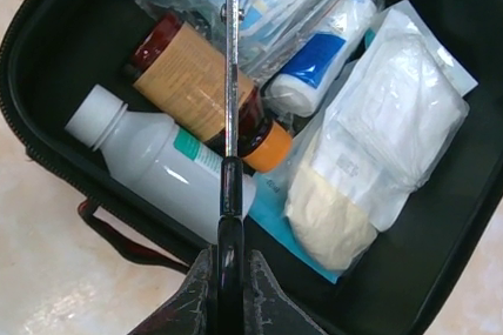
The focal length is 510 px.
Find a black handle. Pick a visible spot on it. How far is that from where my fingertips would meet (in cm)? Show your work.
Where the fingertips would meet: at (234, 260), depth ≈ 14.9 cm
Black handle: at (139, 254), depth ≈ 29.8 cm
Forward = object depth − fingertip depth = 29.8 − 14.9 = 14.9 cm
Right of the fingertips ≈ -6.0 cm
Down from the fingertips ≈ 1.7 cm
Distance = √(forward² + right² + down²) = √(14.9² + (-6.0)² + 1.7²) = 16.2 cm
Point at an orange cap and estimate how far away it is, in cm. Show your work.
Pixel: (270, 152)
Edge pixels: (254, 168), (286, 133)
Size in pixels = √((286 − 254)² + (168 − 133)²) = 47 px
Physical size ≈ 2.8 cm
Depth = focal length × physical size ÷ size in pixels = 510 × 2.8 ÷ 47 = 30.4 cm
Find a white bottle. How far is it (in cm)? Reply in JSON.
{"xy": [159, 160], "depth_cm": 25.1}
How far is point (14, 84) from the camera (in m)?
0.20
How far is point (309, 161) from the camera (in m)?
0.30
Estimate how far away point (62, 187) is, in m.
0.28
